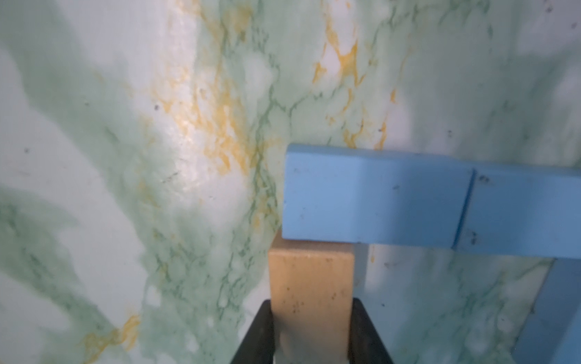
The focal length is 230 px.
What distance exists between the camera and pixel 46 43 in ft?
0.261

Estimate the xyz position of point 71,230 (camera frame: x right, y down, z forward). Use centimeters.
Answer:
(-8.9, 1.8, 9.9)

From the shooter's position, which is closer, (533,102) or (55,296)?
(533,102)

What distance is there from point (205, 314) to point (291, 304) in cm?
5.3

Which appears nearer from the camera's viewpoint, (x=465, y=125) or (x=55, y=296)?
(x=465, y=125)

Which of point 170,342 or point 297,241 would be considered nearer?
point 297,241

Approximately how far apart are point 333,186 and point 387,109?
0.034m

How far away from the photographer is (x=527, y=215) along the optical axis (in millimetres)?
76

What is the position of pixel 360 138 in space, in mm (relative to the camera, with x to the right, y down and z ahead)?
(26, -15, 86)

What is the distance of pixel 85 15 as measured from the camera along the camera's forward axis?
0.251 ft

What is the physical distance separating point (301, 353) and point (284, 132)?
2.97 inches

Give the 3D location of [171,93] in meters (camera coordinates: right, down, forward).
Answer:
(-0.041, -0.029, 0.083)

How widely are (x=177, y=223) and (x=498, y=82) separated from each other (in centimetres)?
13.1

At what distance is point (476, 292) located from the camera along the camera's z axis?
0.342 feet

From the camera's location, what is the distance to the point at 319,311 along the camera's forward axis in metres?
0.080

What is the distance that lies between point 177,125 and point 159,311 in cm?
8.1

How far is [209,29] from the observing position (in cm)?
7.7

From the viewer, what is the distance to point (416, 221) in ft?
0.255

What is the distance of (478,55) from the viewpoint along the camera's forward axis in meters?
0.076

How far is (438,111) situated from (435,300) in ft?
0.264

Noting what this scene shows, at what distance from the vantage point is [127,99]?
8.4 cm
